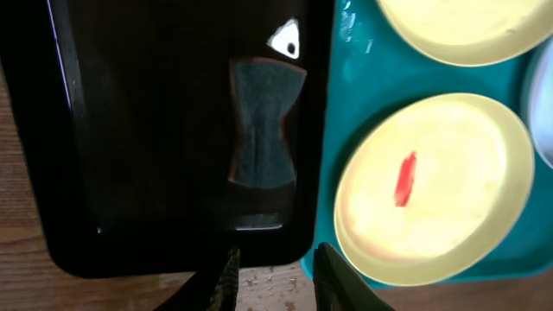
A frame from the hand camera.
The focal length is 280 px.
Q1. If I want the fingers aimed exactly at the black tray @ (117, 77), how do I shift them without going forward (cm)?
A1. 11.2 to the left and 3.6 up

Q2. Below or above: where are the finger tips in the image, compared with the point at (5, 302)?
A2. above

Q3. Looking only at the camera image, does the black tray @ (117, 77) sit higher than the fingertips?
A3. yes

